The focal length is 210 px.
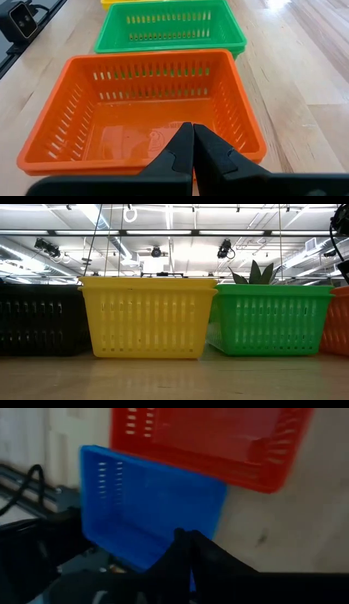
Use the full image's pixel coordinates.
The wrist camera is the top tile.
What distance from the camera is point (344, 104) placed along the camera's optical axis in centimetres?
23.9

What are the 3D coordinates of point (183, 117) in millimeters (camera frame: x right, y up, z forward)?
(10, -21, 227)

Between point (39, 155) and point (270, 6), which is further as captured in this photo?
point (270, 6)

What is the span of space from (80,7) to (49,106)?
0.336 metres

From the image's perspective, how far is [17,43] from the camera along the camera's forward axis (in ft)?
1.044

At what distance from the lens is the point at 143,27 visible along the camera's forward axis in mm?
306

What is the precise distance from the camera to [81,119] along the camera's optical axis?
7.95 inches

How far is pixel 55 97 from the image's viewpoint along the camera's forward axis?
167mm

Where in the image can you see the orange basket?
(143, 105)

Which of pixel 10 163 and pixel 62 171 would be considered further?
pixel 10 163

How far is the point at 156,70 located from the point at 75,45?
186mm

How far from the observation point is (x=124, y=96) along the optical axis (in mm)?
236

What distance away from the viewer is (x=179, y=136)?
8.7 cm

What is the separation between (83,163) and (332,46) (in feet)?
1.205

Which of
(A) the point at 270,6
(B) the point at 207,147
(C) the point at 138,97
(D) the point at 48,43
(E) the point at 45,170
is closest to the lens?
(B) the point at 207,147

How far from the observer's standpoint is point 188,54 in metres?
0.205

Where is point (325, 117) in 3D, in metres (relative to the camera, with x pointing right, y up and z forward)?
(0.163, -0.021, 0.226)

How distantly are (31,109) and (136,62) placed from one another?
0.460 feet
